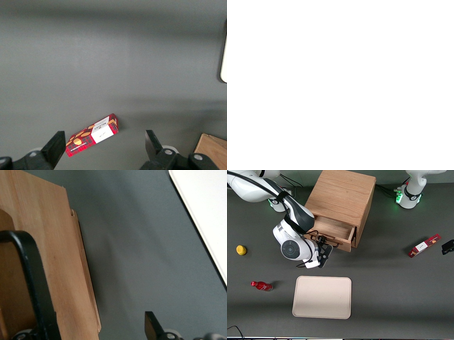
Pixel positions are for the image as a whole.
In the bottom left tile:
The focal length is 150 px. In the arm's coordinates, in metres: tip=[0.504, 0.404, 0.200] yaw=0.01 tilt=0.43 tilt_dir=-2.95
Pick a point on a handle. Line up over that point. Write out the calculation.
Handle: at (27, 266)
Going straight down, the gripper lands at: (142, 267)
Error right in the image ≈ -0.021 m
Error up in the image ≈ 0.061 m
Image right, in the arm's axes = (cos(yaw), sin(yaw)) = (cos(0.01), sin(0.01)) = (1.000, 0.010)
Image up, in the arm's axes = (-sin(yaw), cos(yaw)) = (-0.010, 1.000)
Move = error right × image right + error up × image up = -0.021 × (1.000, 0.010) + 0.061 × (-0.010, 1.000) = (-0.022, 0.061) m
Goal = tip + move = (0.504, 0.404) + (-0.022, 0.061) = (0.482, 0.465) m
Distance to move = √((-0.022)² + 0.061²) = 0.065 m
Already lined up (within 0.02 m)? 0.065 ≥ 0.02, so no
